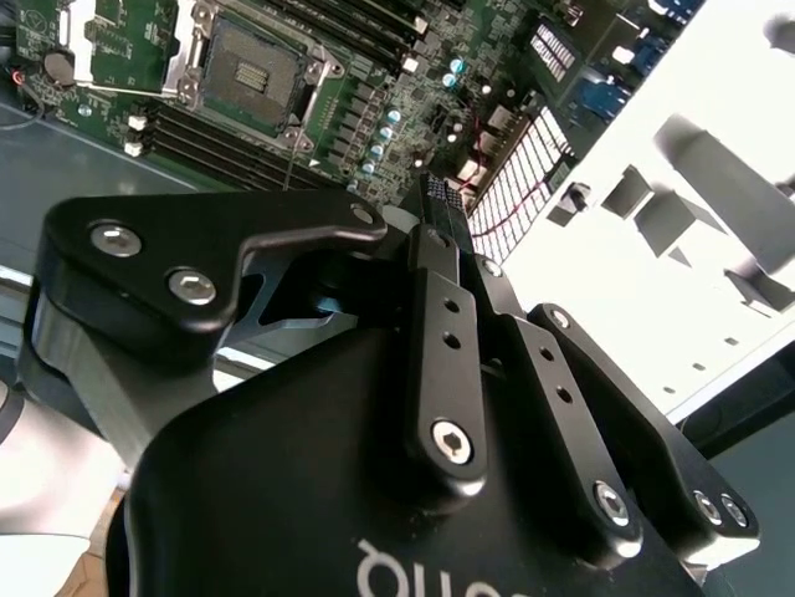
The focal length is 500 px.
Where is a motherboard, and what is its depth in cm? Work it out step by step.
Location: (360, 96)
Endpoints: (44, 102), (522, 102)
Size in pixels = 522 - 44 = 478 px
Real size ≈ 32.2 cm
Distance from the camera = focal length × real size / size in pixels = 500 × 32.2 / 478 = 33.7 cm
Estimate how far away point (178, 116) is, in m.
0.333
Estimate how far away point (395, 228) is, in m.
0.134
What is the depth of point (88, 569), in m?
1.071
